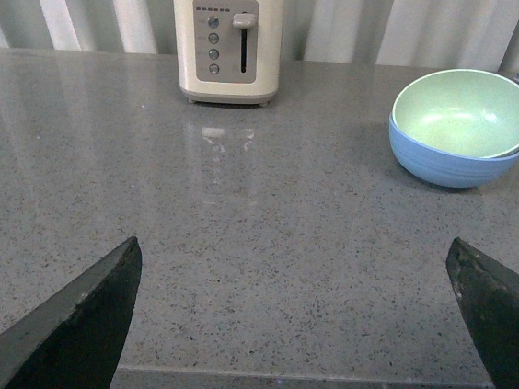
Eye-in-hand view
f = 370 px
(1) What left-right shift would put the TCP in line with the blue bowl at <439, 167>? (in inches)
Solution: The side-to-side move that centers the gripper on the blue bowl at <439, 167> is 6.6in right.
(2) Say how far the tool tip is from the green bowl at <464, 112>. (in inches)
Solution: From the fingertips, the distance to the green bowl at <464, 112> comes to 16.0in.
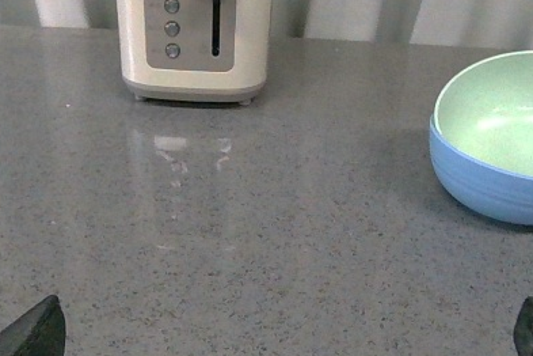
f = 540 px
(3) What left-right shift would put the TCP in line with the blue bowl at <503, 194>? (in inches)
Solution: The side-to-side move that centers the gripper on the blue bowl at <503, 194> is 6.6in right.
